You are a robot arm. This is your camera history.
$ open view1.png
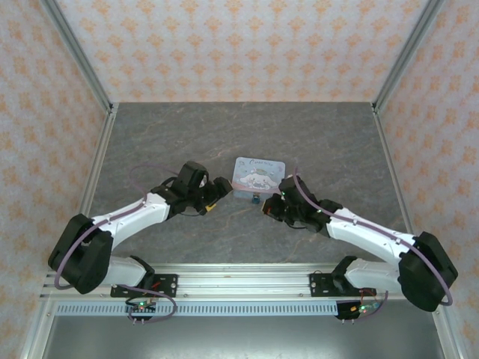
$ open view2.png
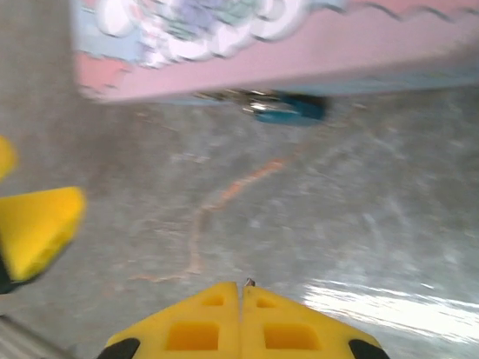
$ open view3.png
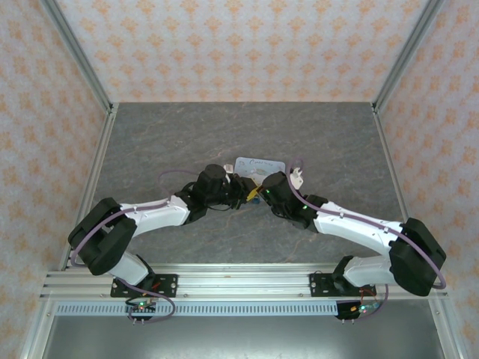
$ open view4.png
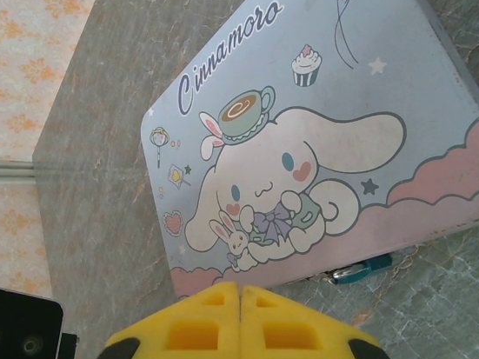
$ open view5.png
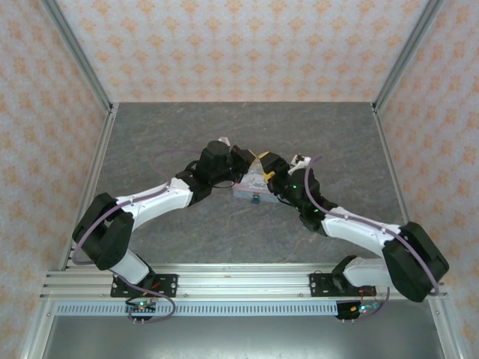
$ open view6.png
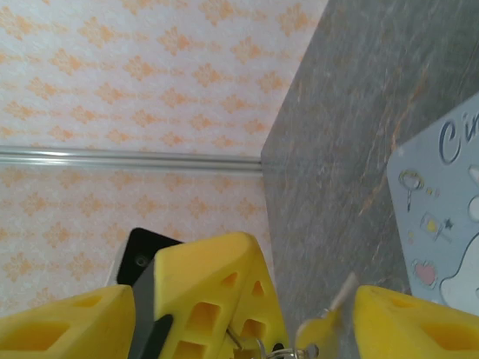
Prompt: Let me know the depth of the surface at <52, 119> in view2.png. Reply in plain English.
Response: Maybe 36.9cm.

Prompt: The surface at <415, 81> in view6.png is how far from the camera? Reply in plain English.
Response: It's about 31.1cm away.

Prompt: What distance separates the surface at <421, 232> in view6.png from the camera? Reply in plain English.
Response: Its depth is about 19.7cm.

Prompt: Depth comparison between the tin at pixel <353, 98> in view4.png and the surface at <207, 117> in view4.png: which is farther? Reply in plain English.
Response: The surface at <207, 117> in view4.png is further away.

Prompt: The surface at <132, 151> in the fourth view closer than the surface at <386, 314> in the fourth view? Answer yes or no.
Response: No

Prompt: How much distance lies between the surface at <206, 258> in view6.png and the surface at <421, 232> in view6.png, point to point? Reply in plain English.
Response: Somewhere around 14.1cm.

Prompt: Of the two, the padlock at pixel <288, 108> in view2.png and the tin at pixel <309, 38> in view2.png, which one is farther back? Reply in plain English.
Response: The padlock, it's more distant.

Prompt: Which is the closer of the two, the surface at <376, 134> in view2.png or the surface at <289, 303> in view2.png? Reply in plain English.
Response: The surface at <289, 303> in view2.png is closer to the camera.

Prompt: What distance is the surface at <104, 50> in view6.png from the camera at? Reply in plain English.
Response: Roughly 57.7cm.

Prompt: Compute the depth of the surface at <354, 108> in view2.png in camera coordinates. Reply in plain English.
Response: Somewhere near 15.6cm.

